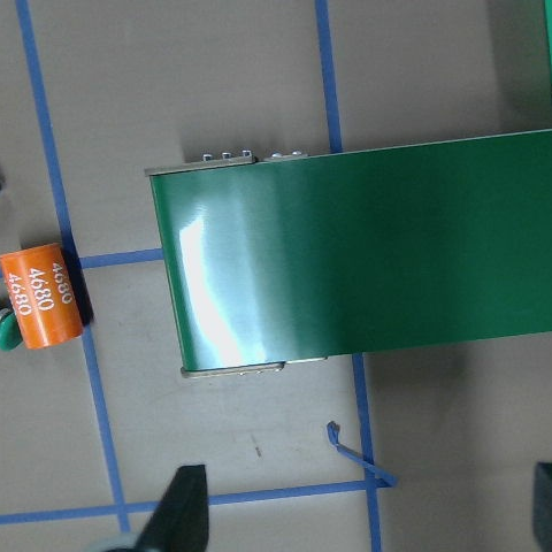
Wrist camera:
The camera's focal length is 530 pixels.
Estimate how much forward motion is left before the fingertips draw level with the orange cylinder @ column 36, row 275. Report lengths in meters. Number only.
0.268
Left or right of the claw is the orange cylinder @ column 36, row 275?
left
